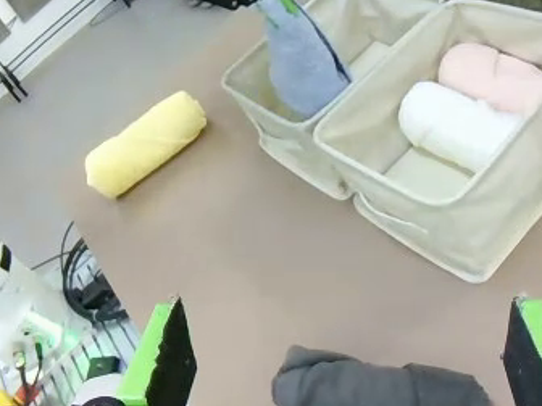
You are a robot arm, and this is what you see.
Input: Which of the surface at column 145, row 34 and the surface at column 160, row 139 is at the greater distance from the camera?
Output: The surface at column 145, row 34
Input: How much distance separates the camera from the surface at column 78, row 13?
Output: ~426.0 cm
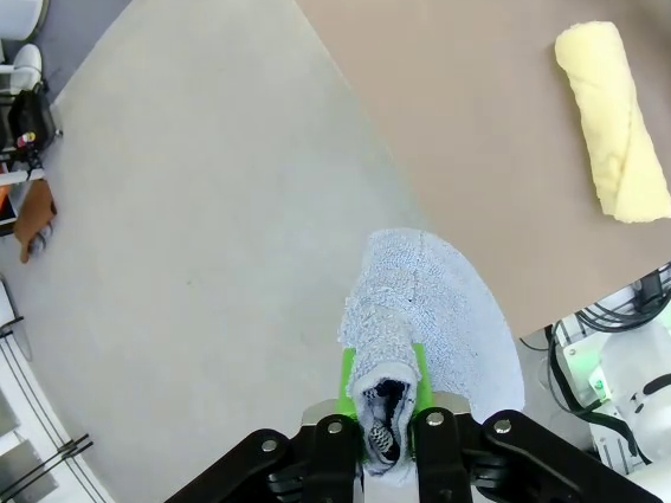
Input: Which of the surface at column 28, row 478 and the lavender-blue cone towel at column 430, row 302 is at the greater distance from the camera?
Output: The surface at column 28, row 478
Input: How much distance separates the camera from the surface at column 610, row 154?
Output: ~37.6 cm
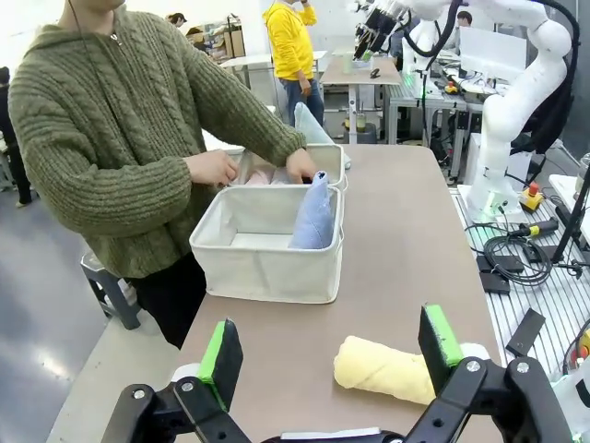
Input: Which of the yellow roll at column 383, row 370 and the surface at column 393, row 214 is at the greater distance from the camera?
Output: The surface at column 393, row 214
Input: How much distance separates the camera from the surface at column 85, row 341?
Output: ~162.9 cm
